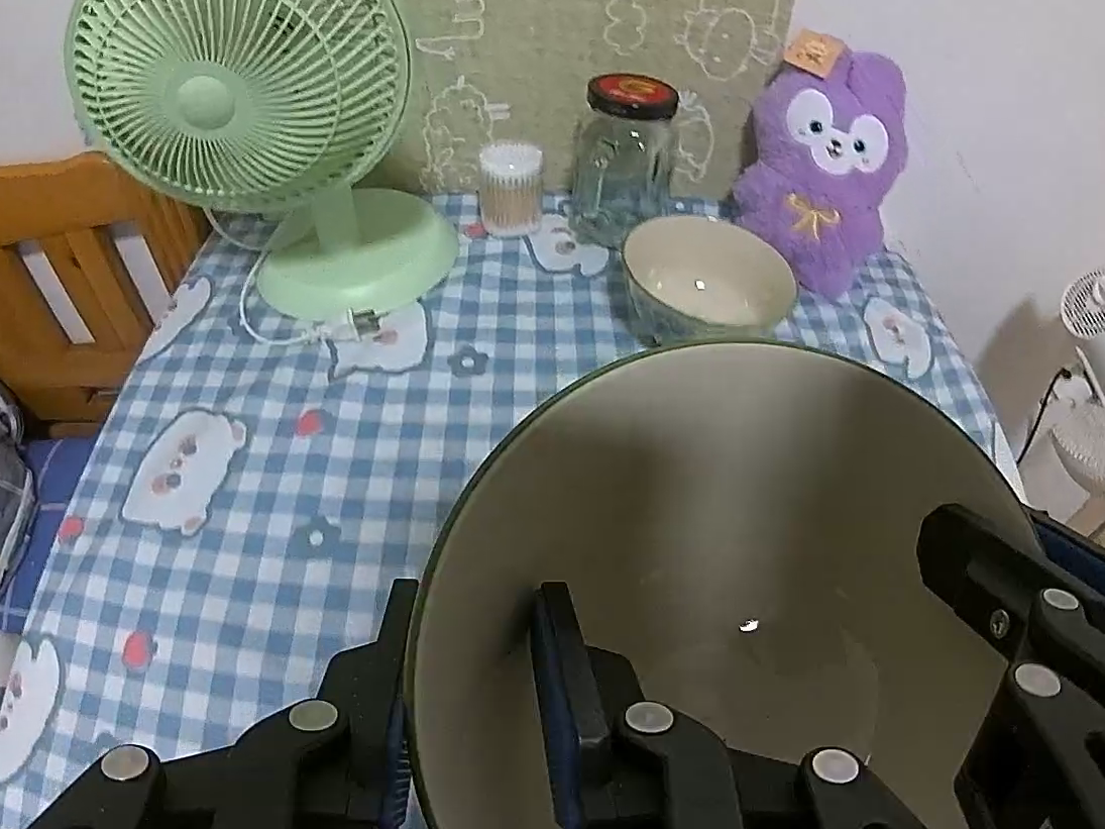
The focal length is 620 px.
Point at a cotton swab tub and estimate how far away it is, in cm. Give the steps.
Position in the image: (510, 187)
Edge pixels: (477, 189), (542, 189)
Apparent size = 542 − 477 = 65 px
Physical size ≈ 5.4 cm
Depth = focal length × physical size ÷ apparent size = 620 × 5.4 ÷ 65 = 51.5 cm
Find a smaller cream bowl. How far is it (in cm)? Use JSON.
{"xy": [706, 283], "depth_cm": 43.4}
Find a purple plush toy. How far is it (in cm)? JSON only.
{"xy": [833, 167], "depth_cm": 40.5}
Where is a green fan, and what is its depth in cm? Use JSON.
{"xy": [247, 86], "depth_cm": 27.2}
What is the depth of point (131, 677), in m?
0.300
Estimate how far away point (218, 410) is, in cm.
41.8
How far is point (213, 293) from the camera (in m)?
0.500
